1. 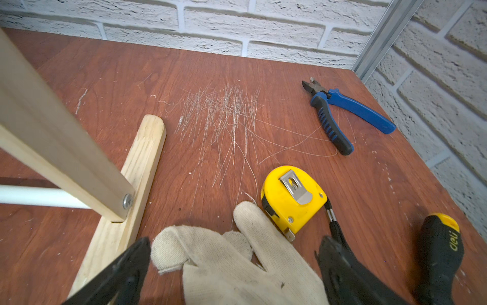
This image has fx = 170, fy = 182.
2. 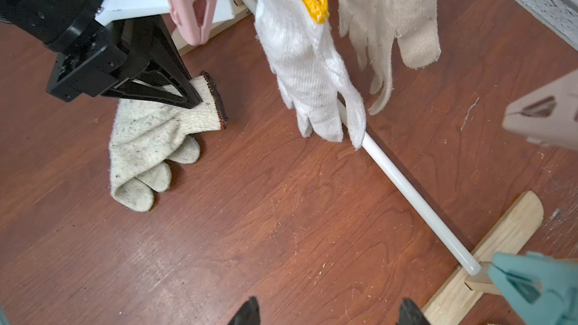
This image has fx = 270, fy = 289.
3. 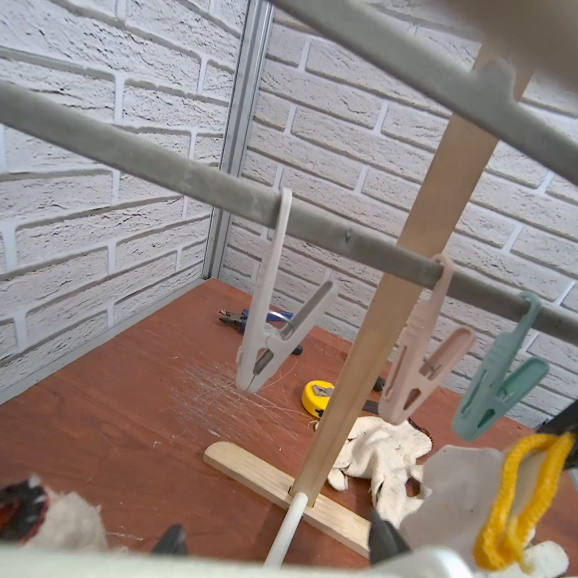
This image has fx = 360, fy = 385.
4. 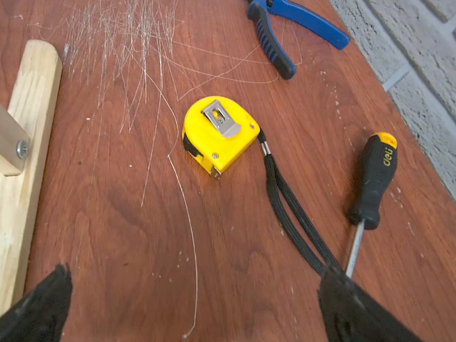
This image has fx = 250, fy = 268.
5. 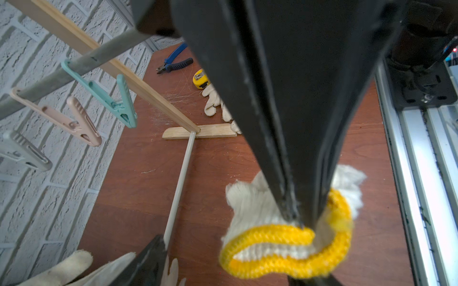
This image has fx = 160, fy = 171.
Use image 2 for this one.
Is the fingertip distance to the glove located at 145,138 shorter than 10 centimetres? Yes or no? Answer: No.
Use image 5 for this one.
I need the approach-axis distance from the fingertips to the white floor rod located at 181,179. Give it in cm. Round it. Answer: Approx. 24 centimetres.
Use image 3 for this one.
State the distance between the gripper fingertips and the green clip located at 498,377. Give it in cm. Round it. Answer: Approx. 14 centimetres.
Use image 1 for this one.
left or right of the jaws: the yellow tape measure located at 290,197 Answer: Right.
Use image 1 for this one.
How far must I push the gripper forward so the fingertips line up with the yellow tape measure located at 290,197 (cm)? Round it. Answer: Approx. 7 centimetres.
